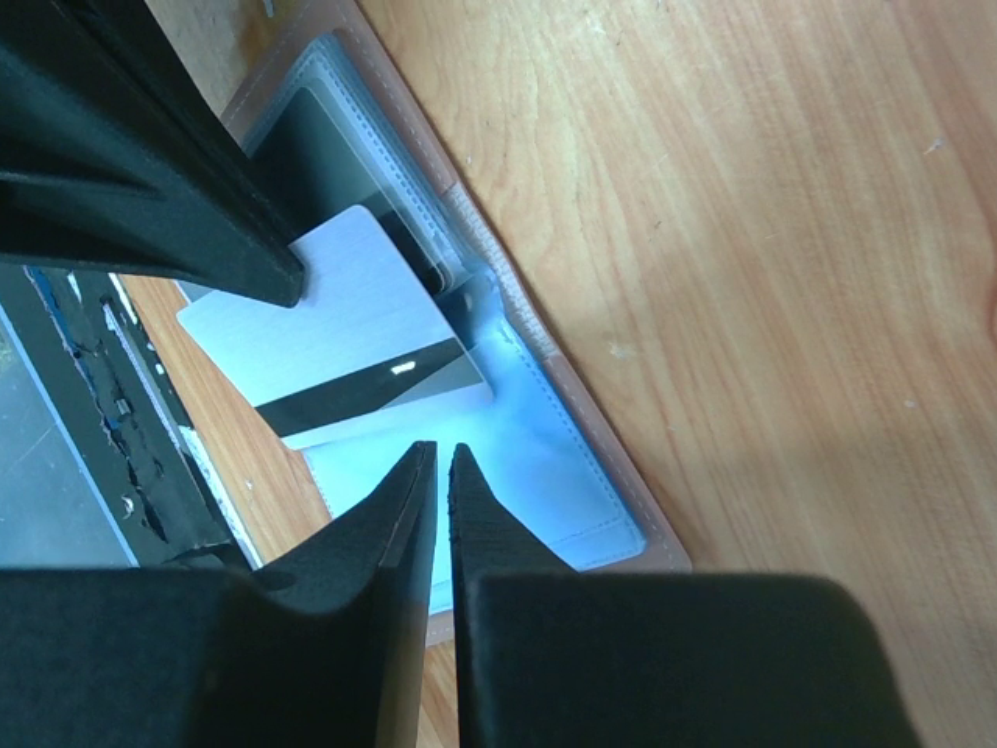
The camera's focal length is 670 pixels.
Q1. The white credit card at <349, 365> is on the left or the right of the end effector?
A1. Left

